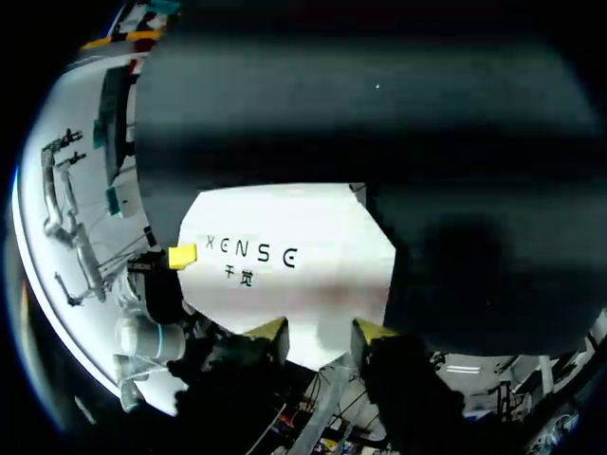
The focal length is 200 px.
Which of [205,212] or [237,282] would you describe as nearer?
[237,282]

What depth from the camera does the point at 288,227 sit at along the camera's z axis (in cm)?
16.3

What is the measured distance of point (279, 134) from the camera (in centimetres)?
18.0

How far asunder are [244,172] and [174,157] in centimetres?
20.5

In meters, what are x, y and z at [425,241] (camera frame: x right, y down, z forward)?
(0.098, -0.002, 0.161)

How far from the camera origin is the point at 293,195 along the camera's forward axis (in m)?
0.164

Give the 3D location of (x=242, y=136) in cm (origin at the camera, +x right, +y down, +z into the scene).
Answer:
(-8.9, -12.6, 20.0)

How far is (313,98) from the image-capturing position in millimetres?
149

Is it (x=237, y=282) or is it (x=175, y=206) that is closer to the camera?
(x=237, y=282)

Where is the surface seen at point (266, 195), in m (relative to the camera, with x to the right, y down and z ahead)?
(-0.047, -0.044, 0.177)

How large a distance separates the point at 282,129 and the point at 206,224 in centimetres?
13.6

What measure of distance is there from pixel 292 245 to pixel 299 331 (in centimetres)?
7.2

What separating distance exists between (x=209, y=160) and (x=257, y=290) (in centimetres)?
20.5

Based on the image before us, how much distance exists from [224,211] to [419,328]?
26.3cm

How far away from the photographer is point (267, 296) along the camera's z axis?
167mm

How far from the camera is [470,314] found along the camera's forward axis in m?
0.163

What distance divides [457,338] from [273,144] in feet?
1.036

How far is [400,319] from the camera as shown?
0.209 meters

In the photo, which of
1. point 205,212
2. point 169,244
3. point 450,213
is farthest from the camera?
point 169,244

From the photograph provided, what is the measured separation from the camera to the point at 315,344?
15.1cm

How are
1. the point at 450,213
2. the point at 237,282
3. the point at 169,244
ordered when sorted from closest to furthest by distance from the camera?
the point at 450,213 < the point at 237,282 < the point at 169,244

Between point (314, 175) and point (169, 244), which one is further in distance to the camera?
point (169, 244)

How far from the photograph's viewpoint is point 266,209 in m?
0.174
